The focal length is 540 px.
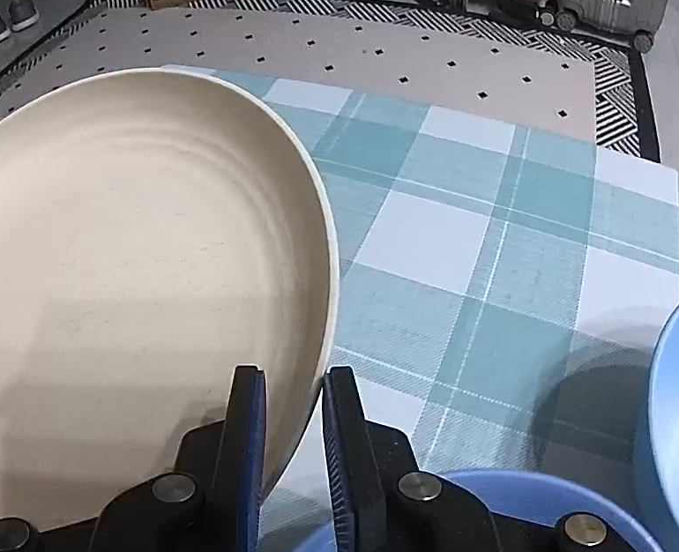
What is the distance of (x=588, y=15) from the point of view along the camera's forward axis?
1.493m

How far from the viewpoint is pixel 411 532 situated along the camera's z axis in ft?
0.248

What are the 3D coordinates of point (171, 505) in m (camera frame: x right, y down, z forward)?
(-0.024, 0.034, 0.072)

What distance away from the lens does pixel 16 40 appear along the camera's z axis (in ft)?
6.039

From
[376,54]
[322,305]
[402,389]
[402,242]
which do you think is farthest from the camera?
[376,54]

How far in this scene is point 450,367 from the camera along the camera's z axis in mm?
331

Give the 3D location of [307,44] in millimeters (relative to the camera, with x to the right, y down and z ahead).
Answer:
(-90, -707, 1550)

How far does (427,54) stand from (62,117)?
1464mm

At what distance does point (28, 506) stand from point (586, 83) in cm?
160.2

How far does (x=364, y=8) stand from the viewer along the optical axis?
167.6cm

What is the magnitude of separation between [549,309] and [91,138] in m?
0.299

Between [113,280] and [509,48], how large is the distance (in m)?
1.597

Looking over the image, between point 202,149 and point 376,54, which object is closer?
point 202,149

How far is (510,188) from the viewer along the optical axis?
423 millimetres

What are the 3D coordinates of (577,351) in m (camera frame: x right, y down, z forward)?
(0.157, 0.051, 0.331)

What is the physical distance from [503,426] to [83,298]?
0.242 m

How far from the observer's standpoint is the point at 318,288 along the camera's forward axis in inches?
5.93

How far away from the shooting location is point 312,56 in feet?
4.943

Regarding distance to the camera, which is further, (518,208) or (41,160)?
(518,208)

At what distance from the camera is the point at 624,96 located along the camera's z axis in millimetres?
1335

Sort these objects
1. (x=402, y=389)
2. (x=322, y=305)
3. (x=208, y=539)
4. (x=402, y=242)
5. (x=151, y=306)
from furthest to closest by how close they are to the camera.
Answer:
(x=402, y=242)
(x=402, y=389)
(x=151, y=306)
(x=322, y=305)
(x=208, y=539)

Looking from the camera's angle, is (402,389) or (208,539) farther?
(402,389)

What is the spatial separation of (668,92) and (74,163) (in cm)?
169.0
